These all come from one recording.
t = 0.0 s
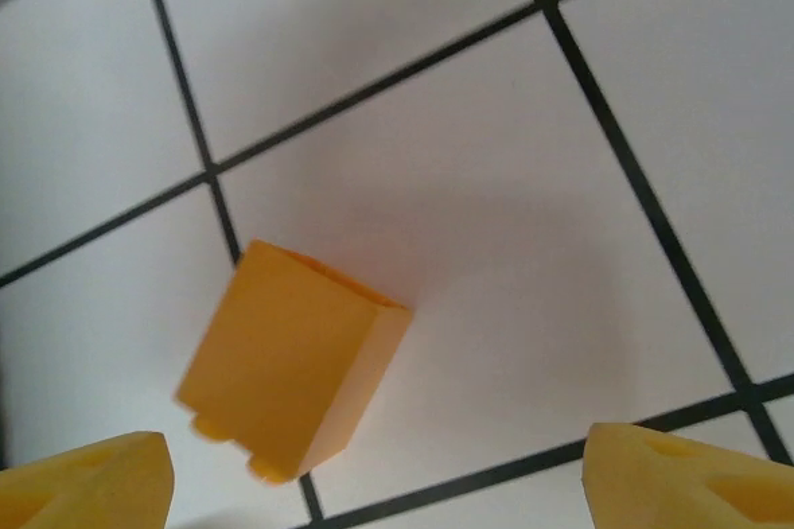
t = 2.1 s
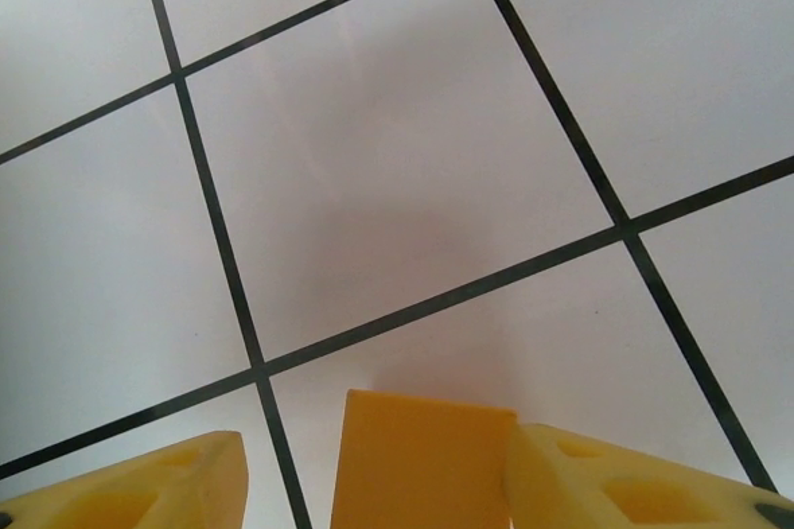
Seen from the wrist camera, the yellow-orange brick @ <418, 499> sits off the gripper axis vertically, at 1 cm down.
